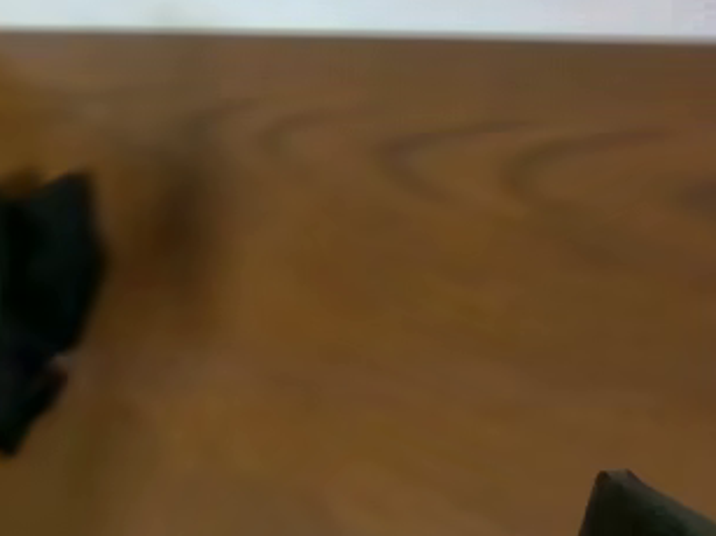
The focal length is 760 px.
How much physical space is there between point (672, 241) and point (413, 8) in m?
0.247

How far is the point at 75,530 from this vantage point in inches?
21.22

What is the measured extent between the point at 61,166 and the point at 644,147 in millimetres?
524

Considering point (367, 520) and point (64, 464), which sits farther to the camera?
point (64, 464)

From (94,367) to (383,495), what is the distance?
271mm

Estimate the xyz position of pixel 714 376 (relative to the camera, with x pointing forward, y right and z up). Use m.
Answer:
(0.425, 0.176, -0.055)

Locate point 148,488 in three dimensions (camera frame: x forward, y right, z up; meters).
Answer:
(0.529, -0.151, -0.159)

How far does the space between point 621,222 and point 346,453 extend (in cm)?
21.4

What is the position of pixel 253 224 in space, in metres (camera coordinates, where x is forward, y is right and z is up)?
(0.591, -0.084, 0.034)

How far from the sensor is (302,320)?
537mm

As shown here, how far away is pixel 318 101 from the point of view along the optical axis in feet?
2.023

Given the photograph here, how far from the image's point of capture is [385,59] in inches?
23.72

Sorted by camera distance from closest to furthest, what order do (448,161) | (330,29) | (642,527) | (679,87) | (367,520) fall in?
(642,527) → (367,520) → (679,87) → (448,161) → (330,29)

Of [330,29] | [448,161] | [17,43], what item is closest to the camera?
[448,161]

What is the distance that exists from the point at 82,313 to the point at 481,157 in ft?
1.149

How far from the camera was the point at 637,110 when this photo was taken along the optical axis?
1.645 feet

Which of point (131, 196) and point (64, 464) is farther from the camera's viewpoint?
point (131, 196)

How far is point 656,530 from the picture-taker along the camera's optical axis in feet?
0.291

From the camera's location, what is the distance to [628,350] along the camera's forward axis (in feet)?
1.462

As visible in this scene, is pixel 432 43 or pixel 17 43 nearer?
pixel 432 43

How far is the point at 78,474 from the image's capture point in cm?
55.9

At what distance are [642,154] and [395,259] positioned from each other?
16.0 cm

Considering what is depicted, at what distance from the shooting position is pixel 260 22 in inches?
26.19
